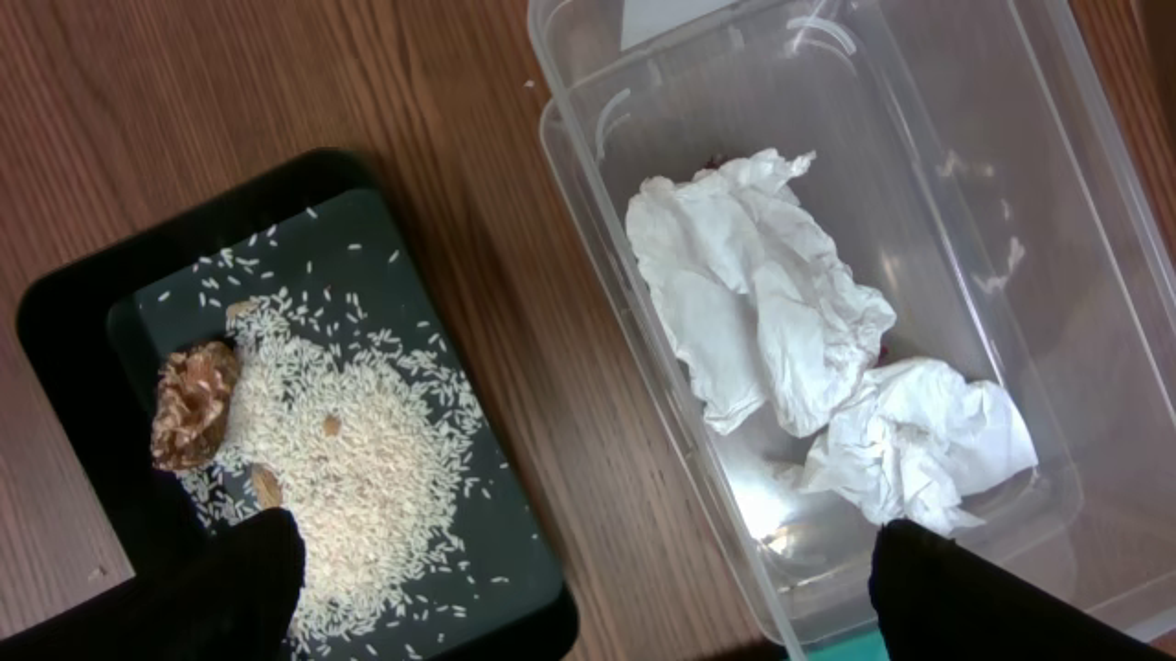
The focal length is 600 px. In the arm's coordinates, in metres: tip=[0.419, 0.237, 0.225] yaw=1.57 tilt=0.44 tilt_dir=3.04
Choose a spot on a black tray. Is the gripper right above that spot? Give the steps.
Black tray: pixel (100, 331)
Going straight down, the gripper lands at: (569, 385)
Error right in the picture ≈ -0.248 m
Error up in the picture ≈ 0.029 m
Picture right, in the arm's axes = (cos(yaw), sin(yaw)) = (cos(1.57), sin(1.57)) = (0.001, 1.000)
Picture up, in the arm's axes = (-sin(yaw), cos(yaw)) = (-1.000, 0.001)
Move = error right × picture right + error up × picture up = -0.248 × (0.001, 1.000) + 0.029 × (-1.000, 0.001) = (-0.029, -0.248) m
New position = tip + move = (0.419, 0.237) + (-0.029, -0.248) = (0.390, -0.011) m
Distance to move = √((-0.029)² + (-0.248)²) = 0.250 m
Lined up (within 0.02 m)? 0.250 ≥ 0.02, so no
